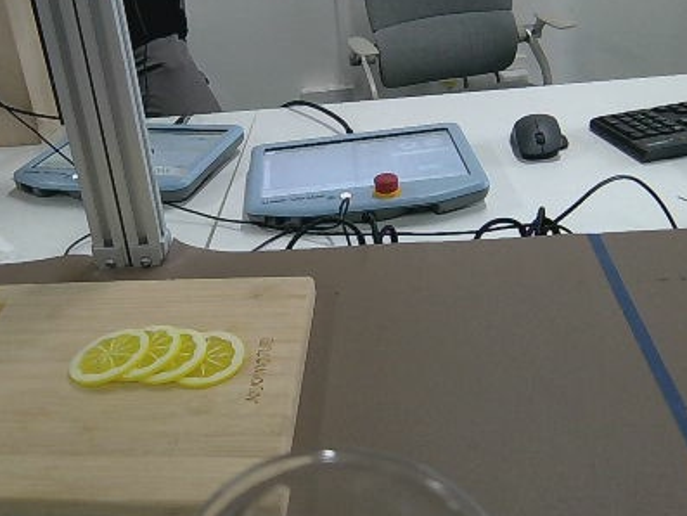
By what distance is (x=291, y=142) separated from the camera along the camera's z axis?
114.9cm

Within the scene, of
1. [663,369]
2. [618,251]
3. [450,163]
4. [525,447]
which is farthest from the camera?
[450,163]

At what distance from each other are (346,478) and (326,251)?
0.27 metres

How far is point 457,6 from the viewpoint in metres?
2.29

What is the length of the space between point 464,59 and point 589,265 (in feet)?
5.62

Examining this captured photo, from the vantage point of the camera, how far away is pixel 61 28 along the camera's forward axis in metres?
0.59

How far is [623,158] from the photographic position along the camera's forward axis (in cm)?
108.2

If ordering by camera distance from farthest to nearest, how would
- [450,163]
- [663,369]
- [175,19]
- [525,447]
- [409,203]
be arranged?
1. [175,19]
2. [450,163]
3. [409,203]
4. [663,369]
5. [525,447]

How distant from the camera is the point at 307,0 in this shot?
2474 mm

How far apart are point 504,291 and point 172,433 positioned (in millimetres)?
285

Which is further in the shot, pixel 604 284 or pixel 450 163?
pixel 450 163

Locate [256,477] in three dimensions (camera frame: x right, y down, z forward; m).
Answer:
(-0.050, 0.124, 0.465)

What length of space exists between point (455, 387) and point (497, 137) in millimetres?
691

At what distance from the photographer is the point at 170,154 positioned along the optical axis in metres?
1.14

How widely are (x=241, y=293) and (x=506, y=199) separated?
47.1 centimetres

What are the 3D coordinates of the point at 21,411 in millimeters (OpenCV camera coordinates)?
(-214, 103, 525)

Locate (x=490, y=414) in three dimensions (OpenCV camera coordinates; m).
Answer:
(0.091, 0.098, 0.523)

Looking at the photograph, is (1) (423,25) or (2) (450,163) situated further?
(1) (423,25)

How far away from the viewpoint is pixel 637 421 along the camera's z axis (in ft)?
1.67

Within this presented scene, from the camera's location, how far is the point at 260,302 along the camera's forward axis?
61.9 centimetres

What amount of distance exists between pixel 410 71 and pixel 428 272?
1675 millimetres

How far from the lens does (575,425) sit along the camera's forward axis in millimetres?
512

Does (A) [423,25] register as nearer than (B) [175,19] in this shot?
No
